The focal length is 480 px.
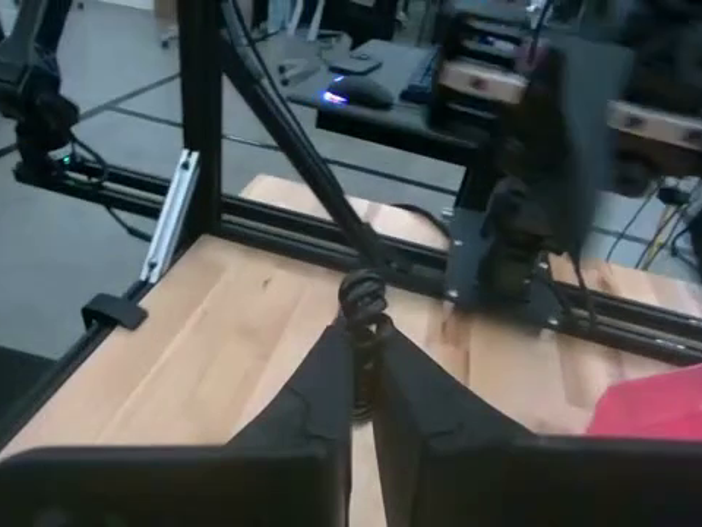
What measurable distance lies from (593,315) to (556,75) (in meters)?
0.446

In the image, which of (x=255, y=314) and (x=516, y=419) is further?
(x=255, y=314)

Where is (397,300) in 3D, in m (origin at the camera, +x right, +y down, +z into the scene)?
(0.050, 0.042, 0.540)

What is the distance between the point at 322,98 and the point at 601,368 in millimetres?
610

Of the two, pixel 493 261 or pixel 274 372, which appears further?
pixel 493 261

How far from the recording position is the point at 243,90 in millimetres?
475

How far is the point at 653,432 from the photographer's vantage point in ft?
1.478

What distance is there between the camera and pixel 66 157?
0.611 meters

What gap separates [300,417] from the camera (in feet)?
0.209

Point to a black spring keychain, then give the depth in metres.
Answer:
(357, 297), 0.108 metres

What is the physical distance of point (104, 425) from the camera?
14.05 inches

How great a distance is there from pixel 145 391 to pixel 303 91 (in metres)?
0.650

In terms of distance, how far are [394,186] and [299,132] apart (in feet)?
6.592

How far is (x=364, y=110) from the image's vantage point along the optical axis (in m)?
0.849

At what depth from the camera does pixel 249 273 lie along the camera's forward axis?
1.765ft

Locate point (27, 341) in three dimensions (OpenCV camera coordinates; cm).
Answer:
(-101.0, 24.4, 138.7)

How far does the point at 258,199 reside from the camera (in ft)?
2.172

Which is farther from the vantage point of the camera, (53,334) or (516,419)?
(53,334)
